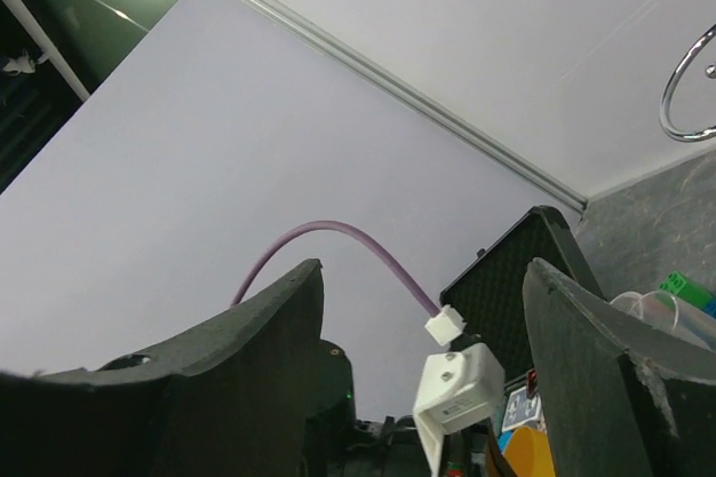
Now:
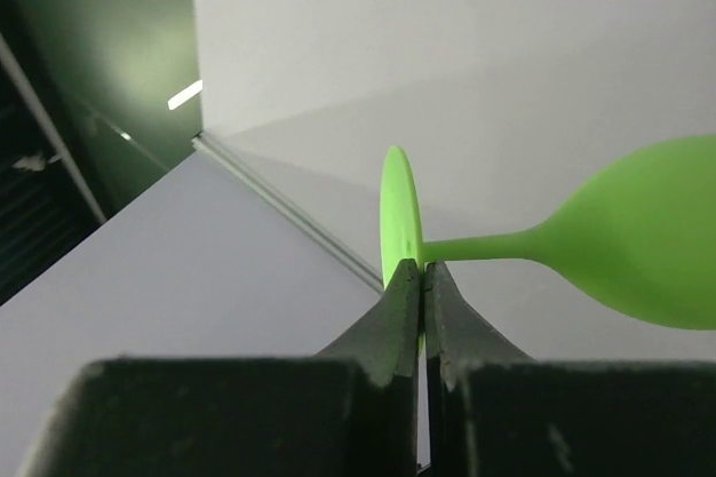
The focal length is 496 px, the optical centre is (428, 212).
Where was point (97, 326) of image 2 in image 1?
[140, 160]
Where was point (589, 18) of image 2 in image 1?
out of view
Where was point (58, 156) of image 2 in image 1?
[47, 55]
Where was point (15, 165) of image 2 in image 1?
[5, 68]
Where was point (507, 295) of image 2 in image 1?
[553, 67]
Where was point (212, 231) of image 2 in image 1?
[231, 59]
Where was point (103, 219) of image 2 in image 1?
hidden
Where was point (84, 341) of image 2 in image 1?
[130, 175]
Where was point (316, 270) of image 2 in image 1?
[345, 90]
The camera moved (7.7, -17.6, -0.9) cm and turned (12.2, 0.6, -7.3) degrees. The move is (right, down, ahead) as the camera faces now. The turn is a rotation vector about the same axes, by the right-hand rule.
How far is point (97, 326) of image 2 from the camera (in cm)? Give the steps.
Same point in image 1: (140, 160)
Lens distortion: small
Without the rotation = (140, 160) rotated by (-12.2, -0.6, 7.3) degrees = (137, 229)
Shift in y = 229 − 326 = -97 px
Pixels from centre = 229 − 212 = 17 px
Depth = (focal length × move down − pixels from centre × move ahead) / shift = (496 × (-17.6) − 17 × (-0.9)) / (-97) = (-8729.6 − (-15.3)) / (-97) = -8714.3 / (-97) = 89.8 cm
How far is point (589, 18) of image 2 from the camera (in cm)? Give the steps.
Same point in image 1: out of view, so can't triangulate
Estimated depth ≈ 43.0 cm
